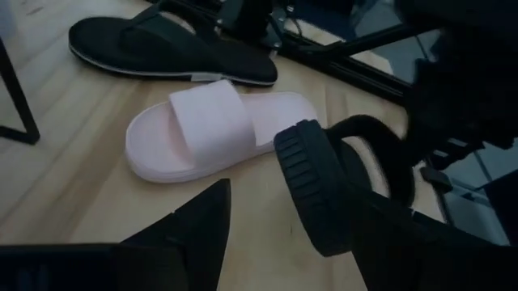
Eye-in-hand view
[request] Looking from the bottom of the picture upward, is the black slide at 141,47 seen later than the wide strap at 216,124?
[reply] yes
[request] If y grows downward from the top of the photo, does the black slide at 141,47 have a smaller y than the wide strap at 216,124?
[reply] yes
[request] Poking the black slide at 141,47 so it moves away from the image's vertical centre line: right or left side?
[reply] right
[request] If a hook dragged the black slide at 141,47 horizontally until it lined up with the picture's centre, would it move right or left?
[reply] right
